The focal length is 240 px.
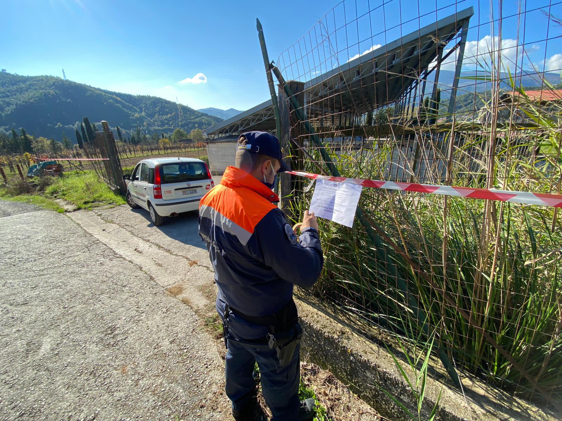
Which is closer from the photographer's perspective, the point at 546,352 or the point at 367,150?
the point at 546,352

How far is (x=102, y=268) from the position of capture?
3826 mm

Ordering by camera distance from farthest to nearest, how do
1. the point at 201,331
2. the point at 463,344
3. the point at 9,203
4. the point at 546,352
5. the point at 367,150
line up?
the point at 9,203
the point at 201,331
the point at 367,150
the point at 463,344
the point at 546,352

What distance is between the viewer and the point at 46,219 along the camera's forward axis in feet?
21.3

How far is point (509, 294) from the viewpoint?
133cm

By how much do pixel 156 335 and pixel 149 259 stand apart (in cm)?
201

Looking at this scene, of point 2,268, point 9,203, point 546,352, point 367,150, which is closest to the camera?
point 546,352

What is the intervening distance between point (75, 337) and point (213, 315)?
1.40 meters

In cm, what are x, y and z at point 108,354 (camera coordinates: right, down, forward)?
(-164, 137, 224)

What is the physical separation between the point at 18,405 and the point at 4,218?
789 centimetres

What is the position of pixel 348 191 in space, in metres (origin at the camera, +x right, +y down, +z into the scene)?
(0.45, -0.12, 1.56)

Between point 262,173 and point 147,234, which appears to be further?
point 147,234

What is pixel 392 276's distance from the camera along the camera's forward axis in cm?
163

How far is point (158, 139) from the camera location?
51406 millimetres

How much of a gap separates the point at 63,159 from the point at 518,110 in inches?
608

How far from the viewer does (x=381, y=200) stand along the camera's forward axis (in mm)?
1807

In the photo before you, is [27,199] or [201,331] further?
[27,199]

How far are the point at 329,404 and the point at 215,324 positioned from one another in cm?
134

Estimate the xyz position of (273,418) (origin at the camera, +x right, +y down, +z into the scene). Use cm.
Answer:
(-5, 130, 148)

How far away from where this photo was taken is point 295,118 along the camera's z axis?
213 centimetres

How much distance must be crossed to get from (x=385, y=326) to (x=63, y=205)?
10498 mm

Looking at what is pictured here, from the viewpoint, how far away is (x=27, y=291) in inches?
131

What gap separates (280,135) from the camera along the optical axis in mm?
2256
